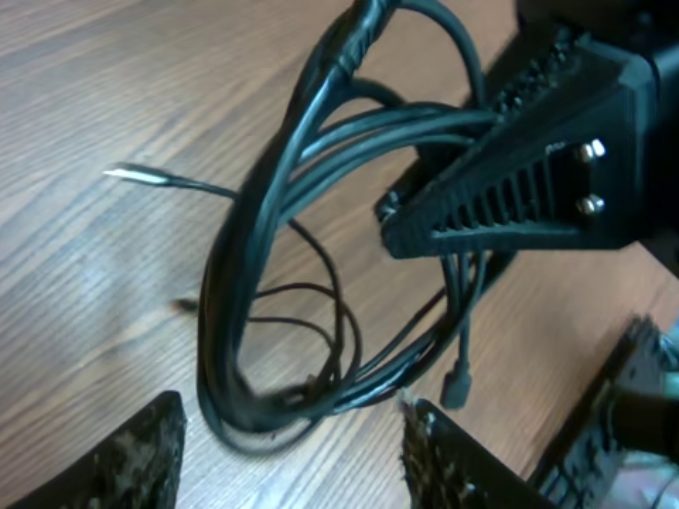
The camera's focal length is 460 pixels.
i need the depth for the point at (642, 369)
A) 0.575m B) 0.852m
A
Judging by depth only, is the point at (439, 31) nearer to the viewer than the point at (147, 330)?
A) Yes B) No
B
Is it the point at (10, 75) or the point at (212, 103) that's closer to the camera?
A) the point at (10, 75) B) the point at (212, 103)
A
